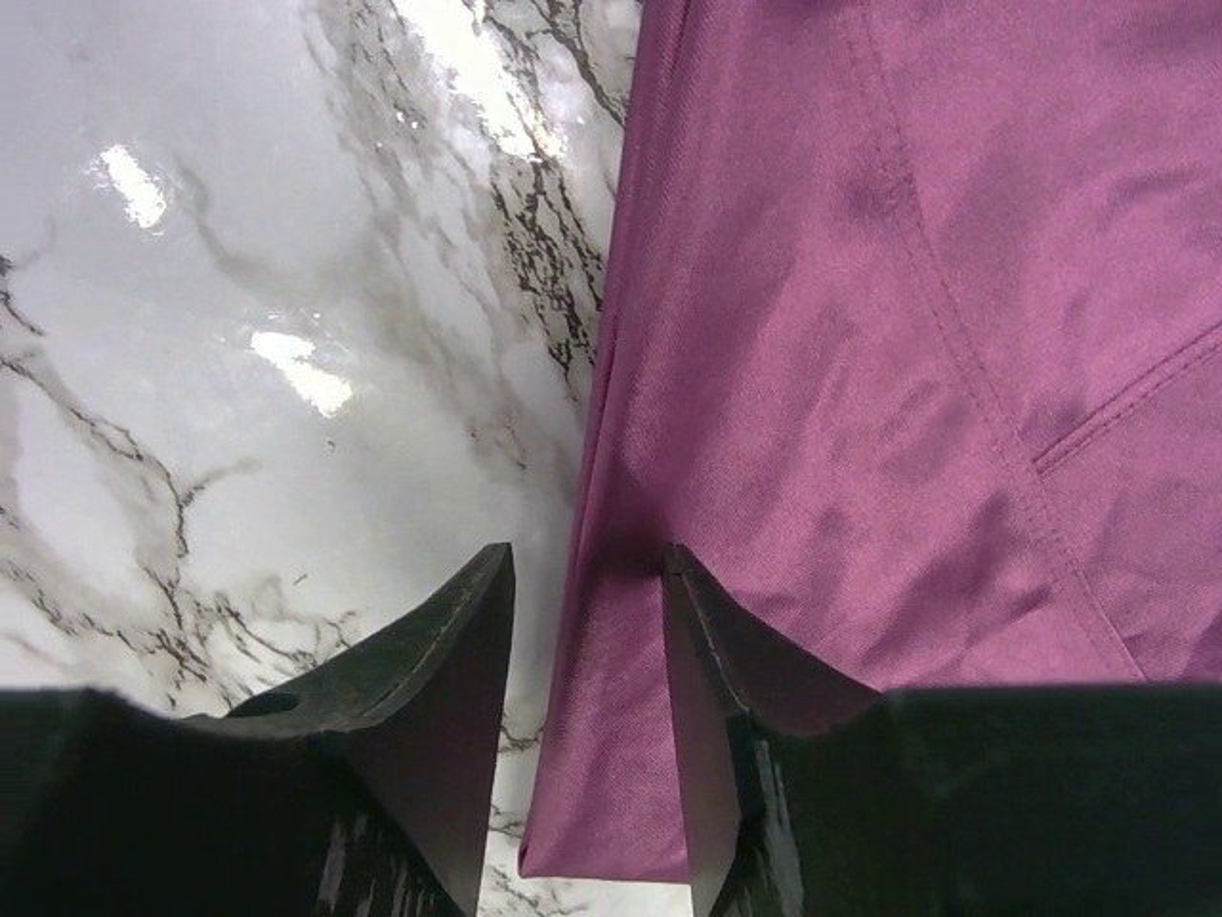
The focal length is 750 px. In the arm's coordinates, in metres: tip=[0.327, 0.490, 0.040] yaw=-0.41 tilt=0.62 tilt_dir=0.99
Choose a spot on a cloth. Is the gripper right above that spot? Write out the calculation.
Cloth: at (909, 367)
Going straight down, the gripper lands at: (581, 543)
Error right in the picture ≈ 0.071 m
Error up in the picture ≈ 0.035 m
Picture right, in the arm's axes = (cos(yaw), sin(yaw)) = (cos(-0.41), sin(-0.41)) = (0.917, -0.399)
Picture up, in the arm's axes = (-sin(yaw), cos(yaw)) = (0.399, 0.917)
Move = error right × picture right + error up × picture up = 0.071 × (0.917, -0.399) + 0.035 × (0.399, 0.917) = (0.079, 0.004) m
Goal = tip + move = (0.327, 0.490) + (0.079, 0.004) = (0.406, 0.494) m
Distance to move = √(0.079² + 0.004²) = 0.079 m
Lined up (within 0.02 m)? 0.079 ≥ 0.02, so no
